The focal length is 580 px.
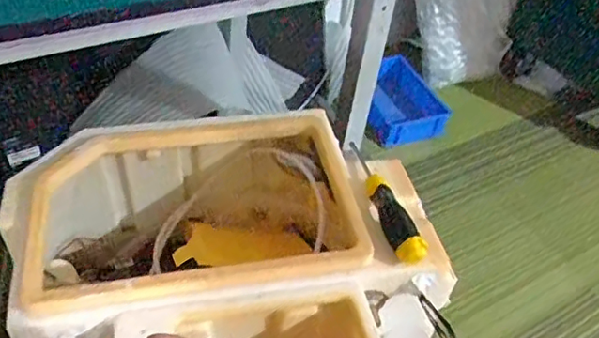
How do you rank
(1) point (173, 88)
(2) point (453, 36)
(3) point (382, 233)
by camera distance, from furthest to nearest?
(2) point (453, 36)
(1) point (173, 88)
(3) point (382, 233)

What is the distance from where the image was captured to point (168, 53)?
113.2cm

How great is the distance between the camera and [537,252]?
1.525 metres

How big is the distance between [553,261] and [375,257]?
1.129 m

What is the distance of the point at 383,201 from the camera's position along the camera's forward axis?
55.3cm

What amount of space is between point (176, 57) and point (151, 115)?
0.132m

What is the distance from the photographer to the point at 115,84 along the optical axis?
1.166m

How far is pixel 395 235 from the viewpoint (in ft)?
1.779

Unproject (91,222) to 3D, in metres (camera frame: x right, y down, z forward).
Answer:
(-0.262, 0.068, 0.735)

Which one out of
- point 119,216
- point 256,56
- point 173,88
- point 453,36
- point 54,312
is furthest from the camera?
point 453,36

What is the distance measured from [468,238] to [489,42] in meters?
0.592

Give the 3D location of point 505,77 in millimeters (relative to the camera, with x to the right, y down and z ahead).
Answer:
(647, -287, 1823)

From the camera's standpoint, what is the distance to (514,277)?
162.6cm

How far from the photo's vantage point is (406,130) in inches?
61.42

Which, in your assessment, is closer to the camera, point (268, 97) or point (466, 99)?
point (268, 97)

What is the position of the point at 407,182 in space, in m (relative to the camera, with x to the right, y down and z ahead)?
(0.112, 0.014, 0.601)

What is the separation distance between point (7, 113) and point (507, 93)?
1.409 m

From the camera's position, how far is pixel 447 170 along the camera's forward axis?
1.634m

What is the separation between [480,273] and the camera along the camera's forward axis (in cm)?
172.1

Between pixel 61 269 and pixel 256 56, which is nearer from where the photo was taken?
pixel 61 269

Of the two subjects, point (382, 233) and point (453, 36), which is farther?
point (453, 36)

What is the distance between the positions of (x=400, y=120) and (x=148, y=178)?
3.244 ft

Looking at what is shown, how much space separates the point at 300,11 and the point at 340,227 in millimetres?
952
